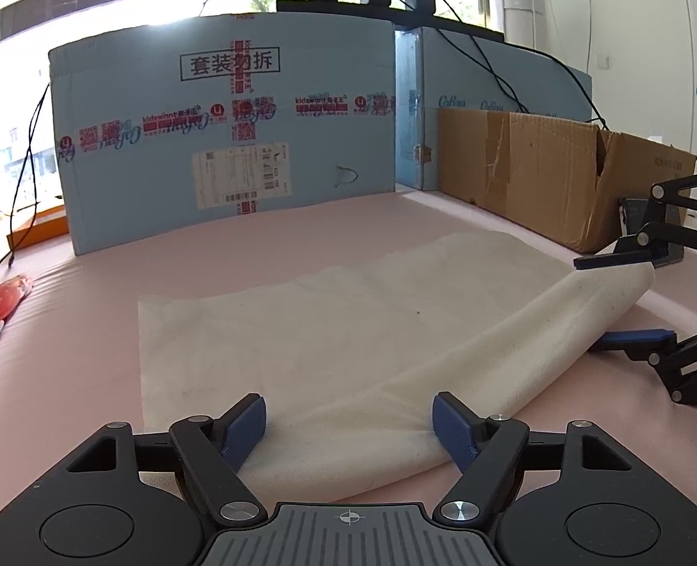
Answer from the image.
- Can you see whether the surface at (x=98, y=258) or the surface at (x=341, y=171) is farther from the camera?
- the surface at (x=341, y=171)
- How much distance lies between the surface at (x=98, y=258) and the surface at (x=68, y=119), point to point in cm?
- 18.1 cm
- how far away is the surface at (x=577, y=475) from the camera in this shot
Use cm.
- 5.8 cm
